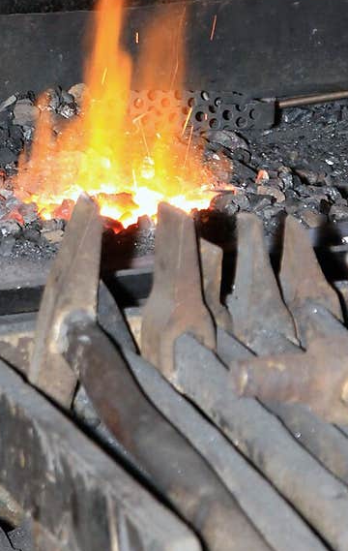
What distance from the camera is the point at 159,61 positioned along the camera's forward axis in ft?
12.1

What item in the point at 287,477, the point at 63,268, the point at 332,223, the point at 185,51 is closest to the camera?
the point at 287,477

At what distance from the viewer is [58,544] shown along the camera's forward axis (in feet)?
5.77

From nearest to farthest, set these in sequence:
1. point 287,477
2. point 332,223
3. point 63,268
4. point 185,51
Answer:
point 287,477, point 63,268, point 332,223, point 185,51

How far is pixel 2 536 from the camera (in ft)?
9.02

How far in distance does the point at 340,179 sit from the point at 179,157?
1.26 ft

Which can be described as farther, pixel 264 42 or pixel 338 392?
pixel 264 42

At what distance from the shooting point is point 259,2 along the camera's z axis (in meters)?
3.76

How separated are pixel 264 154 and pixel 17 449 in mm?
1858

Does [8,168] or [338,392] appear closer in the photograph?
[338,392]

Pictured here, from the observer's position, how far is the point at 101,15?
3615mm

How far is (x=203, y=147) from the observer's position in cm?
349

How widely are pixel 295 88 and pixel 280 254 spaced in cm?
133

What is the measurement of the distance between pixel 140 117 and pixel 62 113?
19cm

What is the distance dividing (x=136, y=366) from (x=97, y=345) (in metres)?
0.06

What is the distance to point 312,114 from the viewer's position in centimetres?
375

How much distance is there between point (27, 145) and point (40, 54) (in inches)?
12.3

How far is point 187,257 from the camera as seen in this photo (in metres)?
1.91

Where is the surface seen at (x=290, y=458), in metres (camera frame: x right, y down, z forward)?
(0.13, 0.20, 1.63)

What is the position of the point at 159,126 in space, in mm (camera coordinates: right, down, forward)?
(-34, -365, 3551)

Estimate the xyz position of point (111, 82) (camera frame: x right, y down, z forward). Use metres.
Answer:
(-0.16, -0.49, 3.68)

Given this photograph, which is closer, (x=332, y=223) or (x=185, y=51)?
(x=332, y=223)

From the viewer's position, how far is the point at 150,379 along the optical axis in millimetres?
1842
